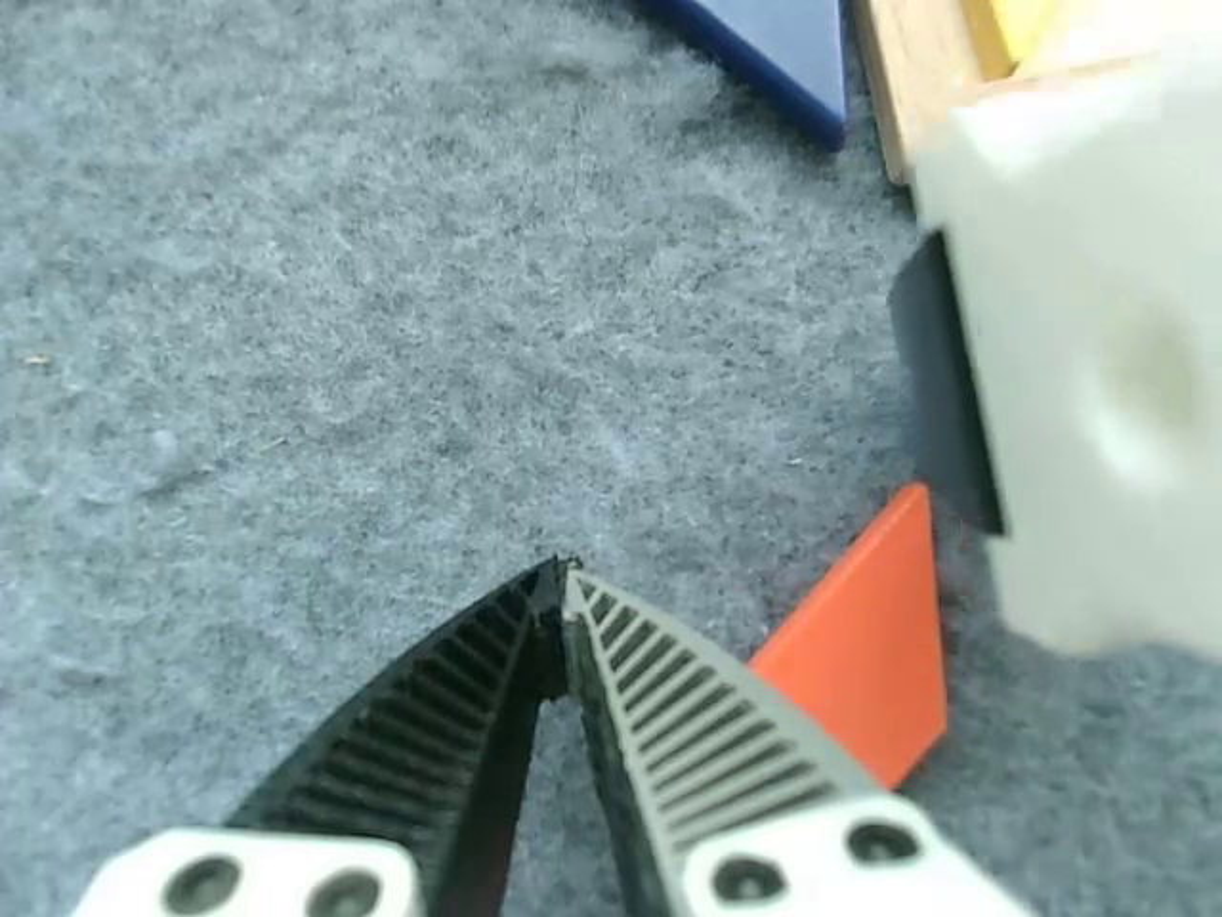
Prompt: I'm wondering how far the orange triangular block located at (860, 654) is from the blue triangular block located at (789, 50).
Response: 88 millimetres.

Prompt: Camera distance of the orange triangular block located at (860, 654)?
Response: 120 millimetres.

